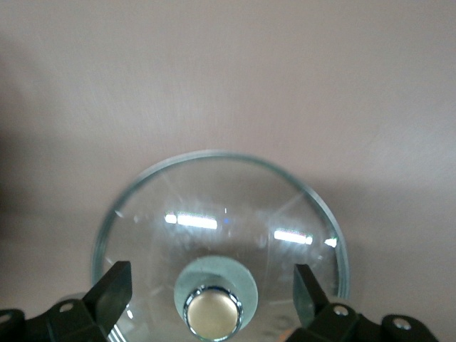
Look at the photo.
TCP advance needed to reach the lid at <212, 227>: 9.7 centimeters
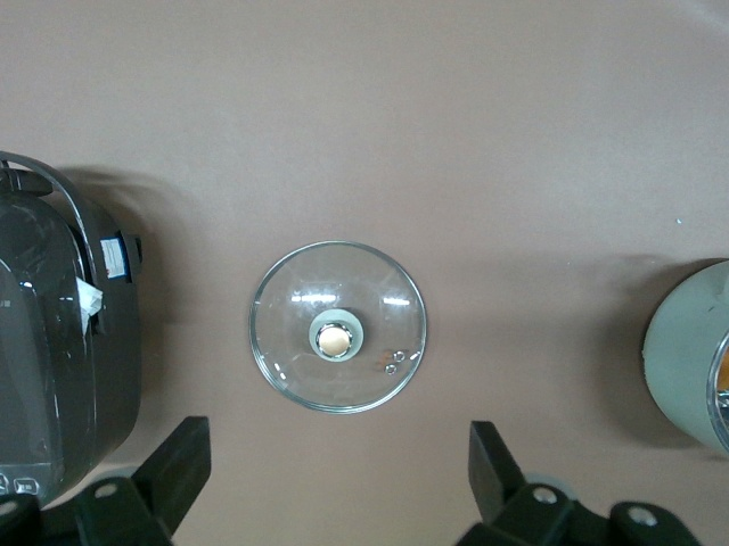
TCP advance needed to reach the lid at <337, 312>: 40.9 centimeters
